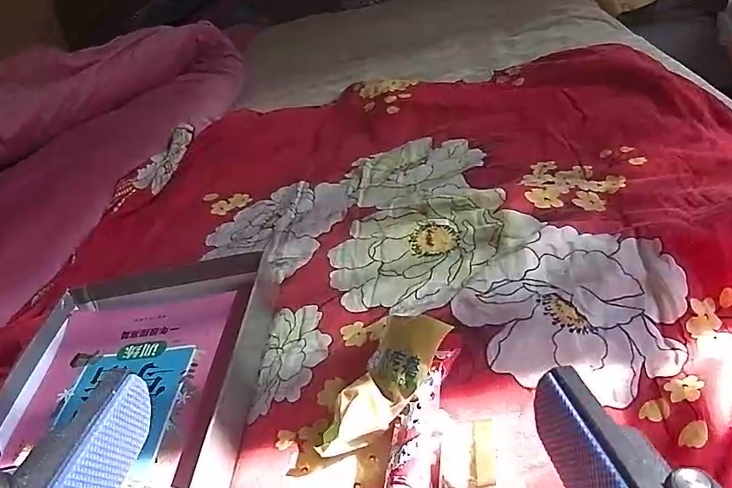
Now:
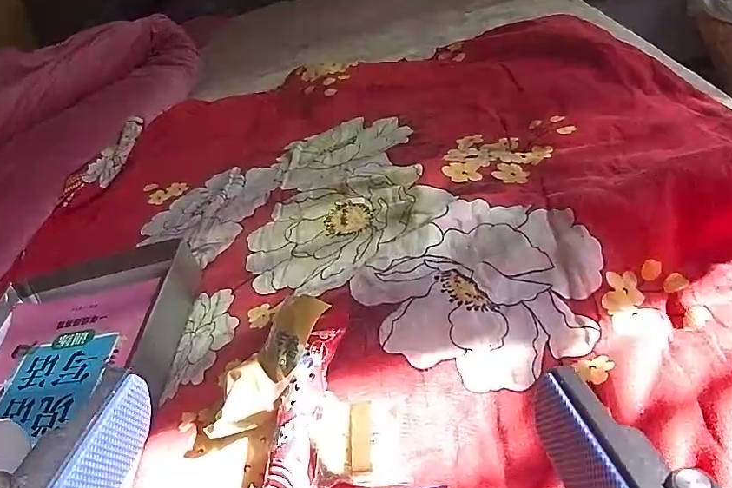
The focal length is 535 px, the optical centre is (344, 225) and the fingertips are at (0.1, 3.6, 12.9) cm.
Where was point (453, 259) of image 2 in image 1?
[551, 283]
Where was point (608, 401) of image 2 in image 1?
[703, 416]
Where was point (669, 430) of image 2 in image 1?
out of view
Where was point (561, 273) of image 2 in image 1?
[651, 298]
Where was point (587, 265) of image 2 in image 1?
[674, 292]
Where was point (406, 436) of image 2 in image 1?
[520, 451]
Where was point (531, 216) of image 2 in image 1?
[623, 245]
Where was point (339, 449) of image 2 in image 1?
[464, 465]
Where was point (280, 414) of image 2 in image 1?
[397, 433]
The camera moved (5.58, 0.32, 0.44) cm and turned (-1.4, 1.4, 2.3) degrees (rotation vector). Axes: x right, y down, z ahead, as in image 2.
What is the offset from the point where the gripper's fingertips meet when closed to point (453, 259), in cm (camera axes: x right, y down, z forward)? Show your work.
Match in image 1: (551, 283)
Lens distortion: too large to triangulate
Depth by eye ≈ 30.6 cm
Right of the camera = (x - centre x) × depth / focal length = (453 - 344) × 30.6 / 535 = 6.2 cm
Down from the camera = (y - centre y) × depth / focal length = (259 - 225) × 30.6 / 535 = 1.9 cm
From the fingertips = (right, down, depth) - fingertips = (6.2, 1.9, 30.6) - (0.1, 3.6, 12.9) = (6.1, -1.7, 17.7) cm
Would the fingertips close on that exact spot? no
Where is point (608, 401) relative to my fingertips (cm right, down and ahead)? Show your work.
Match in image 1: (703, 416)
Lens distortion: too large to triangulate
Depth by eye ≈ 20.5 cm
Right of the camera ≈ 11.6 cm
Down from the camera ≈ 7.7 cm
From the fingertips = (right, down, depth) - fingertips = (11.6, 7.7, 20.5) - (0.1, 3.6, 12.9) = (11.5, 4.1, 7.6) cm
Would the fingertips close on that exact spot? no
